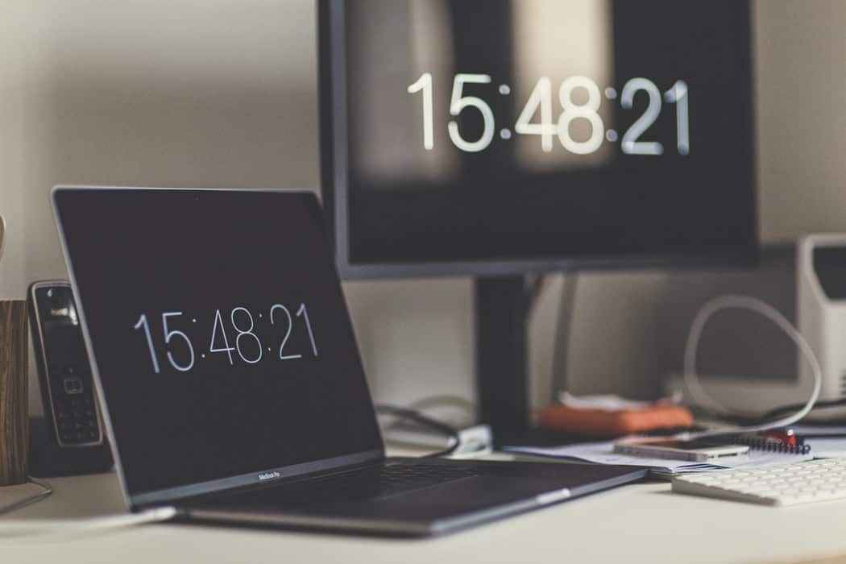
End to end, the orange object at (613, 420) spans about 0.14 m.
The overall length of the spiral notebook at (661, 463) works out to 0.24 m.
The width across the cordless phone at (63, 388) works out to 0.04 m.
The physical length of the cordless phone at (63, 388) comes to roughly 0.16 m.
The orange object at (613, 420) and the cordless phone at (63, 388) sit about 0.48 m from each other.
